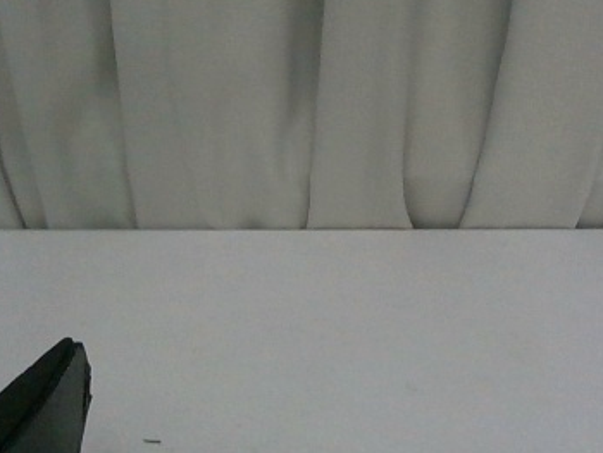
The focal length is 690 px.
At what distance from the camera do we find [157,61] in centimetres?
46.5

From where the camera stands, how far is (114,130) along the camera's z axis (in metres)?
0.52

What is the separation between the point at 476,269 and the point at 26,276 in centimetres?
34.7

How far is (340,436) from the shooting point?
0.41 m

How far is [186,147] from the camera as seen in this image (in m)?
0.51

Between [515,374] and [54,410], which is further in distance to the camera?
[515,374]

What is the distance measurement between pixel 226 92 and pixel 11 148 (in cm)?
18.6

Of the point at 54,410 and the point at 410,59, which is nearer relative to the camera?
the point at 54,410

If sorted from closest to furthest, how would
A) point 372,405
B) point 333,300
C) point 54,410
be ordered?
point 54,410, point 372,405, point 333,300

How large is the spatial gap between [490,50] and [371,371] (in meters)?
0.24

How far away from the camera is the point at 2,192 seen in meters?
0.56

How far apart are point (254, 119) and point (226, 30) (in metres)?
0.07

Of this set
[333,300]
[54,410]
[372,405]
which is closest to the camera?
[54,410]

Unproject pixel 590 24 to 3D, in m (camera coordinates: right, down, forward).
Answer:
(0.190, -0.133, 0.450)

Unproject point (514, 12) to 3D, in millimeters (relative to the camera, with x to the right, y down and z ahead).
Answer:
(140, -141, 449)

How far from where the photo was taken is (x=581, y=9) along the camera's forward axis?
444 millimetres

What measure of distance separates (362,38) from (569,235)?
254 mm

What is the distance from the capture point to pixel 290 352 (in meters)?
0.46

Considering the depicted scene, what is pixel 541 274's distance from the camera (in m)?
0.53

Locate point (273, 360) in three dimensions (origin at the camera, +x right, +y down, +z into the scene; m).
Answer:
(-0.019, 0.088, 0.455)

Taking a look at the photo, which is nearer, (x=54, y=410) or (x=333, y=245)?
(x=54, y=410)

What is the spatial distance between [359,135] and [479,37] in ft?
0.36

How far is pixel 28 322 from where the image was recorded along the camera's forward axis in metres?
0.48
